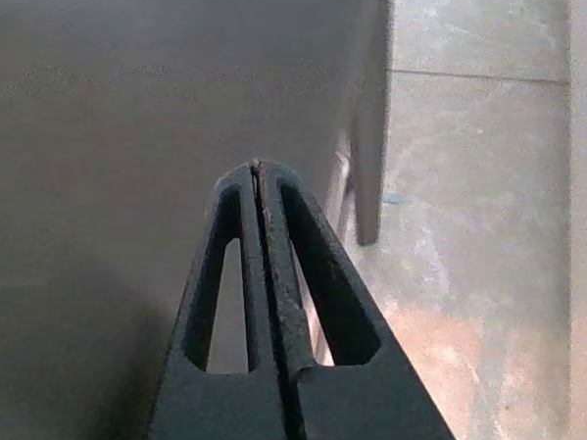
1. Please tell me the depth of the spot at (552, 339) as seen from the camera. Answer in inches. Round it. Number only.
30
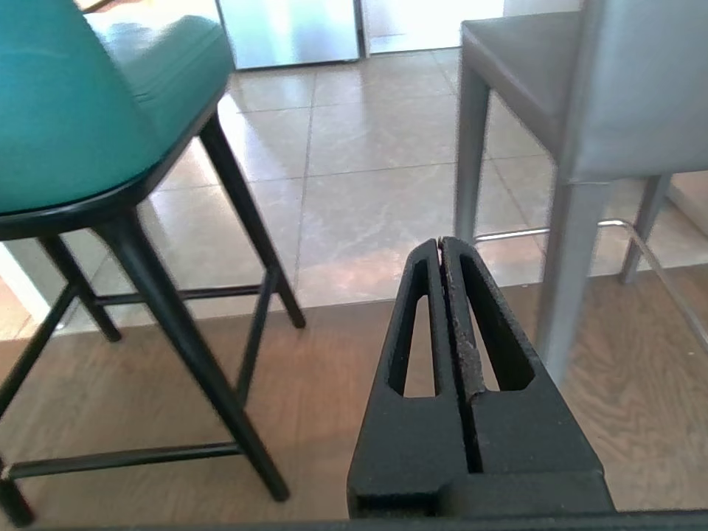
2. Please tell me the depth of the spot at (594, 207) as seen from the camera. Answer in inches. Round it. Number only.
16
